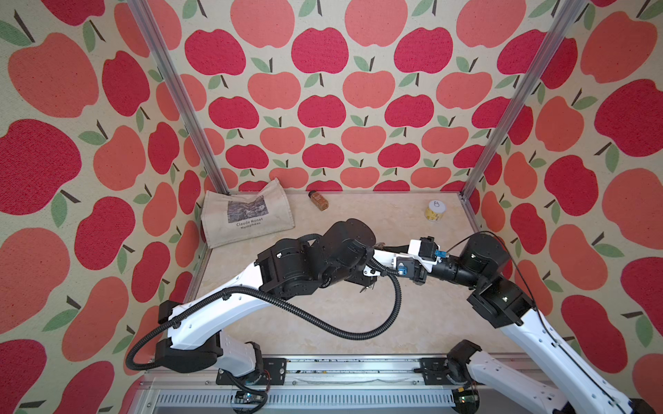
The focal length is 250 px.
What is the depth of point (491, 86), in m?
0.90
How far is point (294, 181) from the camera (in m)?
1.23
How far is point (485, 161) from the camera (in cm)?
110.6
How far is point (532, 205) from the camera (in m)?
0.85
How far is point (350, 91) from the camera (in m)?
0.93
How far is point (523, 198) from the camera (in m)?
0.90
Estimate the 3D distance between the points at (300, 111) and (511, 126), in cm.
80.9
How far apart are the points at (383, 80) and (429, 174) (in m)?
0.50
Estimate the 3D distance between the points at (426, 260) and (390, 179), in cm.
80.1
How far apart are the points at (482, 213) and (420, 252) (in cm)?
87.9
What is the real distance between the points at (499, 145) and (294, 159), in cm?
85.7
